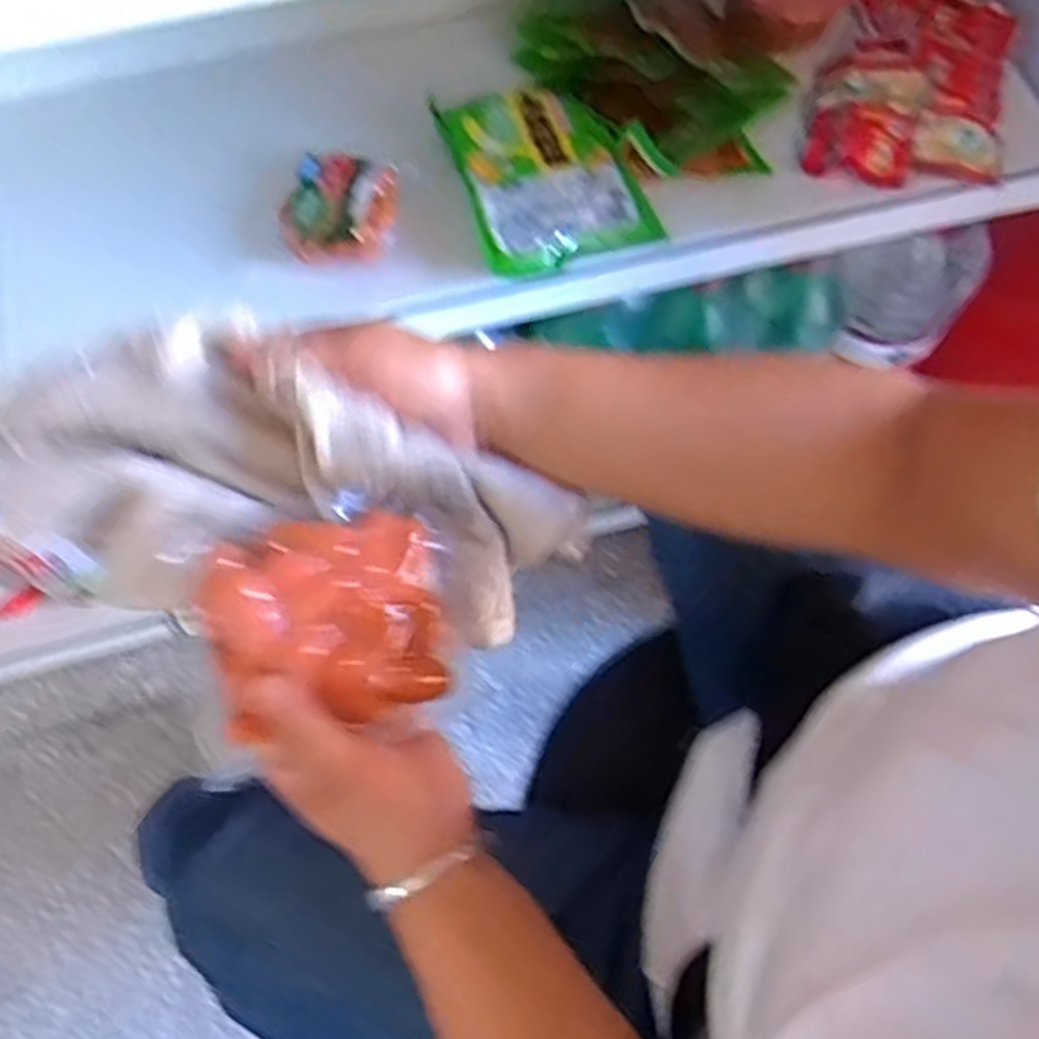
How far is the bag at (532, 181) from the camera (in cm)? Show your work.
Endpoints: (516, 86), (580, 258)
Physical size ≈ 14.7 cm
Size in pixels = sqrt((580 - 516)^2 + (258 - 86)^2) = 184 px
Focal length ≈ 880 px
Distance from the camera = focal length * physical size / size in pixels = 880 * 14.7 / 184 = 70.3 cm
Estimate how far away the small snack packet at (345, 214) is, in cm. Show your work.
Endpoints: (279, 208), (397, 208)
Physical size ≈ 9.1 cm
Size in pixels = 397 - 279 = 118 px
Distance from the camera = focal length * physical size / size in pixels = 880 * 9.1 / 118 = 67.9 cm
